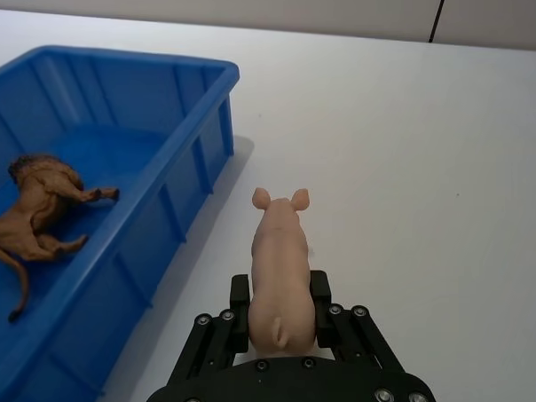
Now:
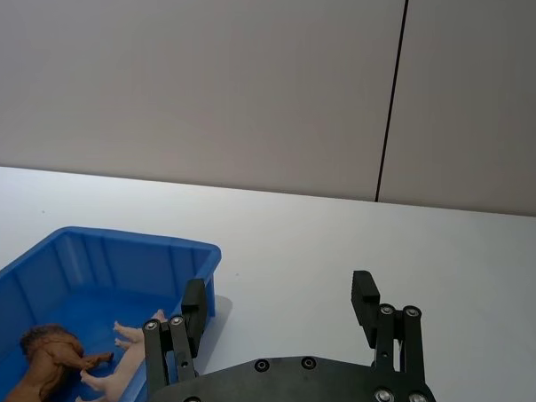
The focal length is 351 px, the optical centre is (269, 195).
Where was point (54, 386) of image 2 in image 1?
[49, 215]
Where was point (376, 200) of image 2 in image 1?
[431, 40]
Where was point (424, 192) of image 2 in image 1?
[493, 28]
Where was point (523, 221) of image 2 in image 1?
out of view
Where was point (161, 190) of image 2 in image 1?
[166, 30]
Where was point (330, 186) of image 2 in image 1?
[372, 24]
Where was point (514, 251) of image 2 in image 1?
out of view
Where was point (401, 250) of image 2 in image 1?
[459, 93]
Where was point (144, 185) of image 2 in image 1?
[146, 26]
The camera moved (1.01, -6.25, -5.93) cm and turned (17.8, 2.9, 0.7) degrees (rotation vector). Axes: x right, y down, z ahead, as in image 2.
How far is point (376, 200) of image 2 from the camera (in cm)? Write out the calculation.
In image 1: (431, 40)
Lens distortion: small
Without the rotation = (431, 40) rotated by (-17.8, -2.9, -0.7) degrees = (397, 158)
Shift in y = 158 − 200 = -42 px
Pixels from centre = 158 − 195 = -37 px
Depth = (focal length × move down − pixels from centre × move ahead) / shift = (351 × (-6.25) − (-37) × (-5.93)) / (-42) = (-2193.75 − 219.41) / (-42) = -2413.16 / (-42) = 57.5 cm
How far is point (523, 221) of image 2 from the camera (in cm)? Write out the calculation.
In image 1: out of view, so can't triangulate
Estimated depth ≈ 50.3 cm
